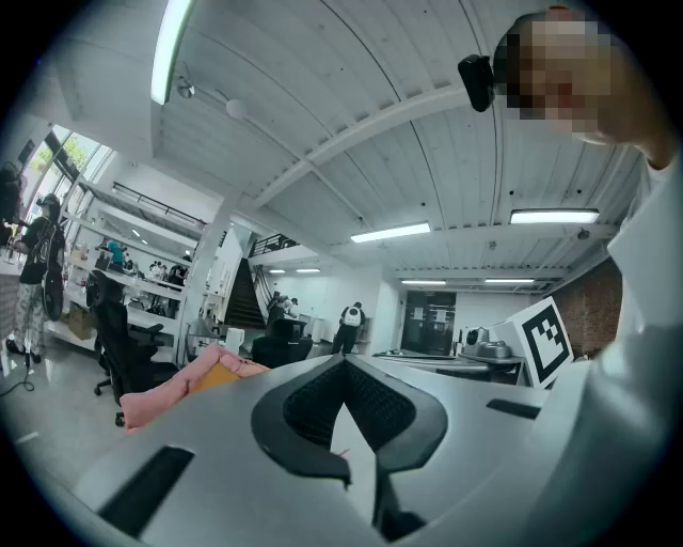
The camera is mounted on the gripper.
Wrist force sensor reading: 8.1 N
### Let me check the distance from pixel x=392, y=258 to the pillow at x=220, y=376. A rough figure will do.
400 centimeters

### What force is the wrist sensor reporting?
8.1 N

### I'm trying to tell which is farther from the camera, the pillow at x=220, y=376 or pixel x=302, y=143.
pixel x=302, y=143

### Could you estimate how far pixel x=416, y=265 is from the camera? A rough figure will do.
418 centimeters

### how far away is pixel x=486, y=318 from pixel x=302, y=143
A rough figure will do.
647 centimeters

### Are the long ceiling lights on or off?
They are on

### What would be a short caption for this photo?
Wide-angle view of a busy indoor workspace

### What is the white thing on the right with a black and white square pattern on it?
It is a box-like object with a printed visual marker on its face.

